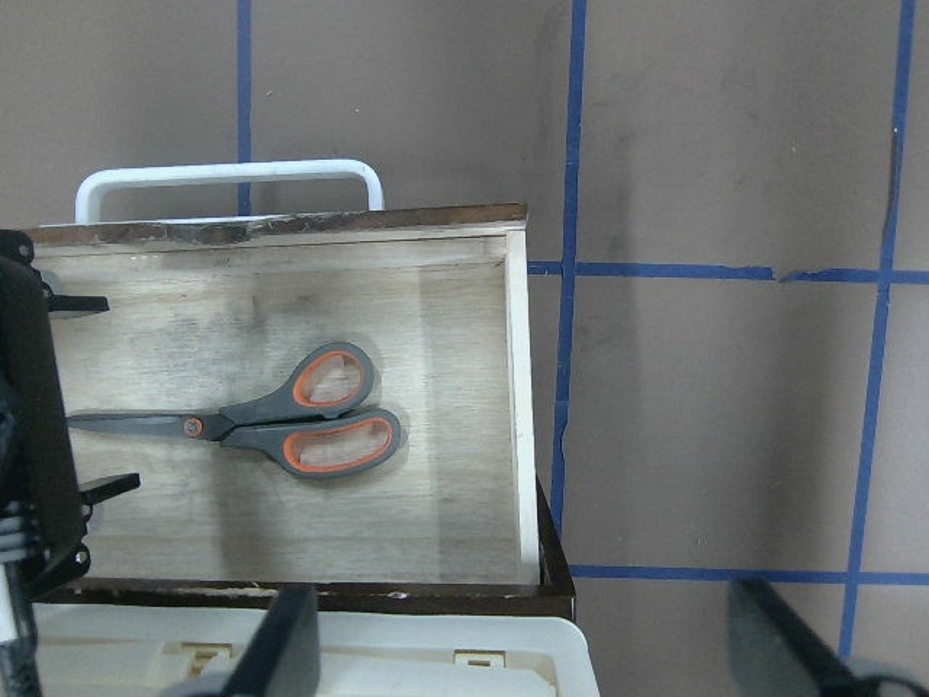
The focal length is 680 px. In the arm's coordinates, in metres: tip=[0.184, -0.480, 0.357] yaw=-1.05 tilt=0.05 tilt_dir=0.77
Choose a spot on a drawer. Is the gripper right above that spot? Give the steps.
Drawer: at (516, 407)
Spot straight below the gripper: (494, 420)
Error right in the picture ≈ 0.011 m
Error up in the picture ≈ 0.015 m
Picture right, in the arm's axes = (cos(yaw), sin(yaw)) = (cos(-1.05), sin(-1.05)) = (0.498, -0.867)
Picture up, in the arm's axes = (-sin(yaw), cos(yaw)) = (0.867, 0.498)
Move = error right * picture right + error up * picture up = 0.011 * (0.498, -0.867) + 0.015 * (0.867, 0.498) = (0.018, -0.002) m
New position = tip + move = (0.184, -0.480) + (0.018, -0.002) = (0.202, -0.482) m
Length of the move = sqrt(0.018^2 + (-0.002)^2) = 0.018 m
Lined up (within 0.02 m)? 0.018 < 0.02, so yes
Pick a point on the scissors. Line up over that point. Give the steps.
Scissors: at (277, 430)
Spot straight below the gripper: (494, 420)
Error right in the picture ≈ -0.126 m
Error up in the picture ≈ -0.001 m
Picture right, in the arm's axes = (cos(yaw), sin(yaw)) = (cos(-1.05), sin(-1.05)) = (0.498, -0.867)
Picture up, in the arm's axes = (-sin(yaw), cos(yaw)) = (0.867, 0.498)
Move = error right * picture right + error up * picture up = -0.126 * (0.498, -0.867) + (-0.001) * (0.867, 0.498) = (-0.064, 0.109) m
New position = tip + move = (0.184, -0.480) + (-0.064, 0.109) = (0.120, -0.371) m
Length of the move = sqrt((-0.064)^2 + 0.109^2) = 0.126 m
Already lined up (within 0.02 m)? 0.126 >= 0.02, so no
